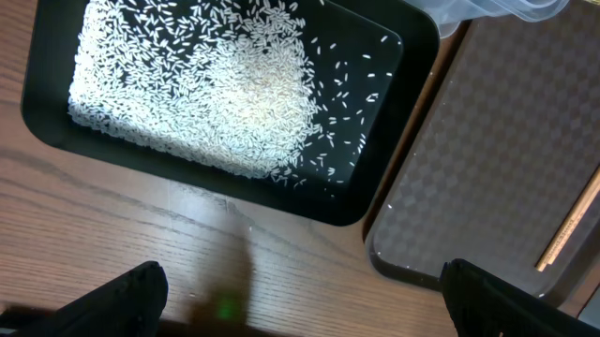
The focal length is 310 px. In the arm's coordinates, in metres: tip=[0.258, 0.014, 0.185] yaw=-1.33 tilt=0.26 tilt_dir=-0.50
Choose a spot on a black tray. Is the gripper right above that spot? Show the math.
Black tray: at (384, 17)
Spot straight below the gripper: (263, 151)
Error right in the picture ≈ 0.102 m
Error up in the picture ≈ 0.115 m
Picture right, in the arm's axes = (cos(yaw), sin(yaw)) = (cos(-1.33), sin(-1.33)) = (0.238, -0.971)
Picture up, in the arm's axes = (-sin(yaw), cos(yaw)) = (0.971, 0.238)
Move = error right * picture right + error up * picture up = 0.102 * (0.238, -0.971) + 0.115 * (0.971, 0.238) = (0.136, -0.072) m
Goal = tip + move = (0.258, 0.014) + (0.136, -0.072) = (0.394, -0.058) m
Length of the move = sqrt(0.136^2 + (-0.072)^2) = 0.154 m
Lined up (within 0.02 m)? 0.154 >= 0.02, so no
